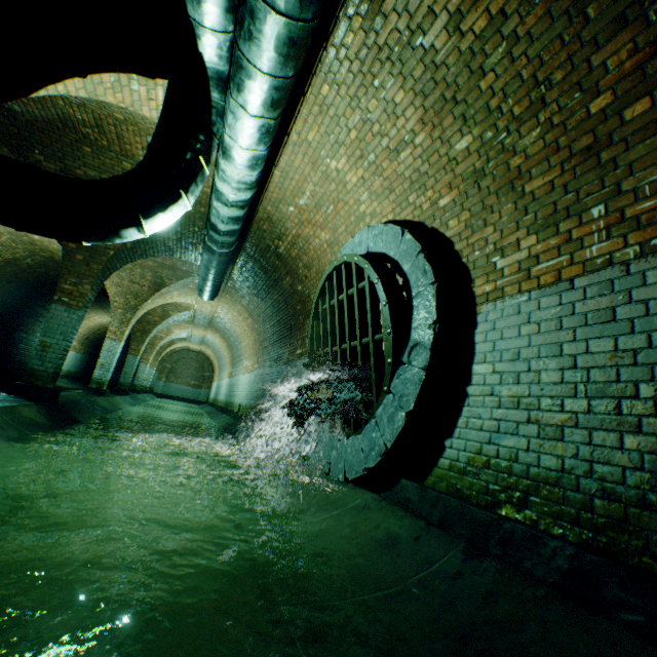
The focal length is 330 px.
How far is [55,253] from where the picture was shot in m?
11.0

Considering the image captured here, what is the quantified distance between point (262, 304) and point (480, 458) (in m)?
8.83

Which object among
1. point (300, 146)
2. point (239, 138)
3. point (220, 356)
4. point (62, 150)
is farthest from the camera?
point (220, 356)

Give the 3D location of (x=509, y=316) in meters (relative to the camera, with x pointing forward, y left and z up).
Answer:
(2.68, -1.48, 0.10)

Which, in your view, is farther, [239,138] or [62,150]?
[62,150]

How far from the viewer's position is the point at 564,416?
211 centimetres

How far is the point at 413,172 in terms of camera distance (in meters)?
3.83

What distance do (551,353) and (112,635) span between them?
2936 mm

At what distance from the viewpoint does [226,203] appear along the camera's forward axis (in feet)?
16.1

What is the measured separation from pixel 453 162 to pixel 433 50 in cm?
97

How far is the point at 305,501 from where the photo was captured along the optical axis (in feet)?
11.9

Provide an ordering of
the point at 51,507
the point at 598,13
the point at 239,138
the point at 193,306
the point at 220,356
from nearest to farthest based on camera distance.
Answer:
the point at 598,13
the point at 51,507
the point at 239,138
the point at 193,306
the point at 220,356

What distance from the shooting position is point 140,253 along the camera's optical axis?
25.6ft

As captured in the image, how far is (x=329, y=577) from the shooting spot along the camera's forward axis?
214 cm

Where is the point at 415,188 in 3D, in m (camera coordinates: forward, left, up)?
(3.88, -1.02, 1.66)

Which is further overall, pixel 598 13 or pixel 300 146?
pixel 300 146

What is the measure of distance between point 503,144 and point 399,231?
4.31ft

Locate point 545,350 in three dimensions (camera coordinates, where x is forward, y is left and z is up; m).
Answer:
(2.33, -1.54, -0.16)

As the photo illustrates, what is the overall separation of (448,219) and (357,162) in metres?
1.63

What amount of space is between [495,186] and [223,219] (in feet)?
13.1

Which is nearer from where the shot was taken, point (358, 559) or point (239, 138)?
point (358, 559)

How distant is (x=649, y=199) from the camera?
197 cm

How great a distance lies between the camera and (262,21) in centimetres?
249
